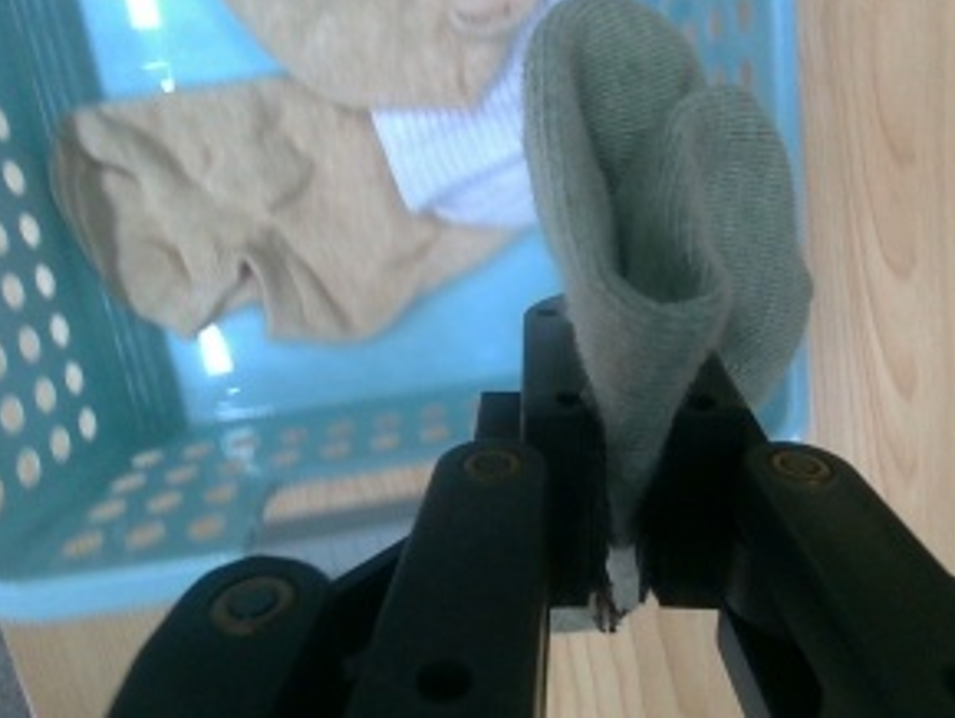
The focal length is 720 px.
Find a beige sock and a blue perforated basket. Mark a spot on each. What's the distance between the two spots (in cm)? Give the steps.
Beige sock: at (225, 192), depth ≈ 22.2 cm
Blue perforated basket: at (103, 439), depth ≈ 22.3 cm
Offset in the image plane ≈ 8.6 cm
Depth offset = 22.3 − 22.2 = 0.1 cm
Distance = √(offset in the image plane² + depth offset²) = √(8.6² + 0.1²) = 8.6 cm
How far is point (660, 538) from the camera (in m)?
0.082
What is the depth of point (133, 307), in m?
0.223
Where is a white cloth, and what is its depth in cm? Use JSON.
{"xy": [452, 149], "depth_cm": 21.8}
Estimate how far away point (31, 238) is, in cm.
20.3
